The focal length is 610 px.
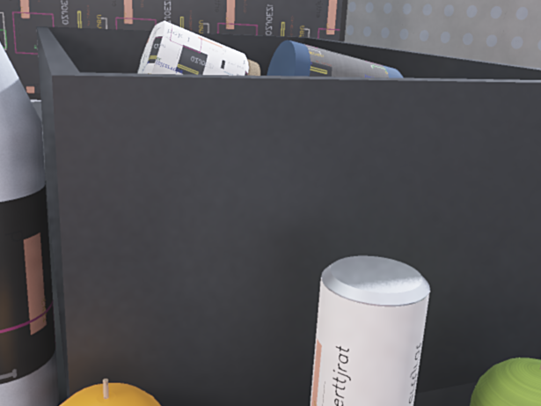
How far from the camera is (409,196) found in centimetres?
38.5

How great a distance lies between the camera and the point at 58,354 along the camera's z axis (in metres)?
0.46

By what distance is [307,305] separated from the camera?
0.38 meters

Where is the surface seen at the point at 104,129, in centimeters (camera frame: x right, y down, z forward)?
(-8.3, -3.7, 30.7)

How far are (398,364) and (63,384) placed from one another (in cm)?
25.1

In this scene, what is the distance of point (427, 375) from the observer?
437mm

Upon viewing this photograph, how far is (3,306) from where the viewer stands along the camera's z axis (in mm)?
344

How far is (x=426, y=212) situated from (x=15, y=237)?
247 mm

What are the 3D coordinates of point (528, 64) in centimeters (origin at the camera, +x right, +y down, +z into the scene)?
(47.8, -25.6, 114.3)

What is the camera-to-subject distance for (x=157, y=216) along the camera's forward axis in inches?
13.01

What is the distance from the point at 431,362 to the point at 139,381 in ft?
0.68

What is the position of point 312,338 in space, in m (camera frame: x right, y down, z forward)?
(0.027, 0.087, 0.391)

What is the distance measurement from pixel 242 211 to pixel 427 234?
0.427ft

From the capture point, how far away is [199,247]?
13.57 inches

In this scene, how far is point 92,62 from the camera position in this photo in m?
0.85

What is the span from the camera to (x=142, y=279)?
0.34m
